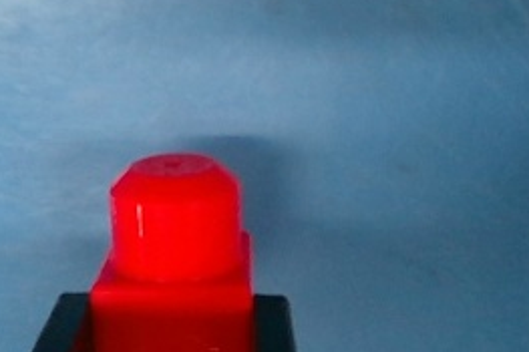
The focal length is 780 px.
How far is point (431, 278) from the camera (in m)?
0.189
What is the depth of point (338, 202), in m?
0.187
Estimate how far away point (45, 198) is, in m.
0.190
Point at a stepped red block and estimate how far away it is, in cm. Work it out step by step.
Location: (173, 340)
Opposite edges: (91, 312), (252, 307)
Span in pixels = √((252 - 91)² + (312 - 307)²) = 161 px
Actual span ≈ 3.0 cm
Distance from the camera = focal length · actual span / span in pixels = 780 · 3.0 / 161 = 14.5 cm
